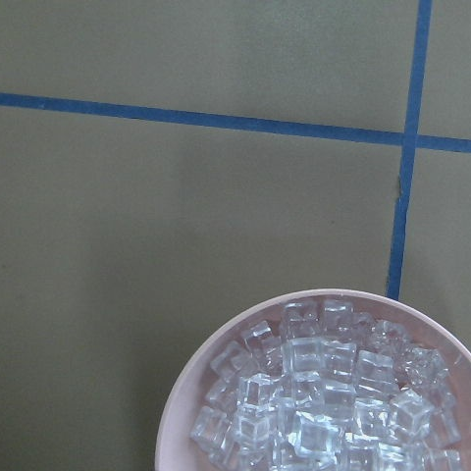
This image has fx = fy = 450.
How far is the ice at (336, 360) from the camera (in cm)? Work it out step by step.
Actual size ≈ 2.3 cm
Opposite edges: (334, 378), (340, 342)
Size in pixels = √((340 - 334)² + (378 - 342)²) = 36 px
Depth = focal length · actual size / size in pixels = 450 · 2.3 / 36 = 28.8 cm
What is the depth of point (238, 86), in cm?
35.7
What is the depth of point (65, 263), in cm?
36.2
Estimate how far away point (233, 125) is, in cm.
35.7
